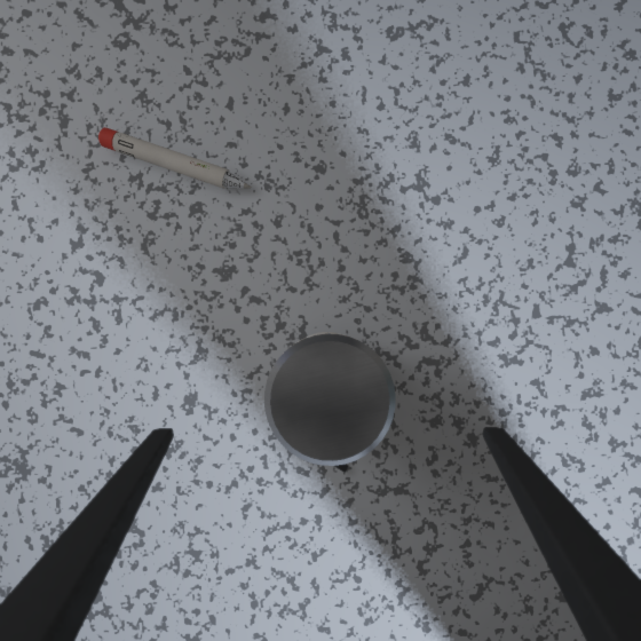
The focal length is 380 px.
Which has the lower depth value, the can at pixel (330,398) or the marker at pixel (169,159)?

the can

If I'm looking through this camera, how far away is the spot at pixel (184,404)?

322mm

Range to the spot at pixel (279,92)?

327mm

Is the gap between the camera and the spot at pixel (639,192) smaller than 200mm?

no

